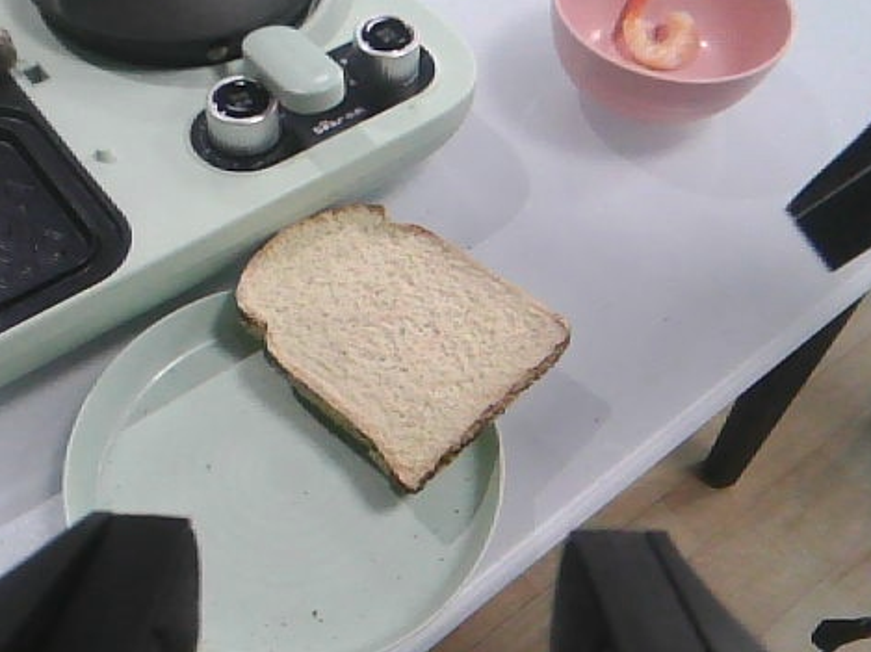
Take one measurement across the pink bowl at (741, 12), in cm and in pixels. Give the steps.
Actual size ~ 12.4 cm
Edge pixels: (556, 46), (786, 46)
Size in pixels = 786 - 556 = 230 px
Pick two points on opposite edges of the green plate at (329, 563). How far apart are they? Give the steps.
Actual size ~ 17.6 cm
Edge pixels: (82, 413), (450, 597)
Size in pixels = sqrt((450 - 82)**2 + (597 - 413)**2) = 411 px
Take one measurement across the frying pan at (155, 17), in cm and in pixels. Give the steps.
Actual size ~ 12.6 cm
Edge pixels: (45, 18), (299, 18)
Size in pixels = 299 - 45 = 254 px
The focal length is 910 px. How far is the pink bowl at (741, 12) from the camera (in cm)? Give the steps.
Distance = focal length * actual size / size in pixels = 910 * 12.4 / 230 = 49.1 cm
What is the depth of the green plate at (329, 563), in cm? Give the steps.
Distance = focal length * actual size / size in pixels = 910 * 17.6 / 411 = 39.0 cm
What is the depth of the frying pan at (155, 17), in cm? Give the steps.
Distance = focal length * actual size / size in pixels = 910 * 12.6 / 254 = 45.1 cm
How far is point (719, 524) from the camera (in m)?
1.240
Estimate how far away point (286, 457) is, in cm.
41.0
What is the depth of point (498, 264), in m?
0.482
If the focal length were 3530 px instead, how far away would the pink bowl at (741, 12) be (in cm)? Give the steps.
Distance = focal length * actual size / size in pixels = 3530 * 12.4 / 230 = 190.3 cm
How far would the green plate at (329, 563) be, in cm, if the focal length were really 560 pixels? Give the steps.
Distance = focal length * actual size / size in pixels = 560 * 17.6 / 411 = 24.0 cm
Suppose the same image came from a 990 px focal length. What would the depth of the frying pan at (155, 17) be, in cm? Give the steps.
Distance = focal length * actual size / size in pixels = 990 * 12.6 / 254 = 49.1 cm
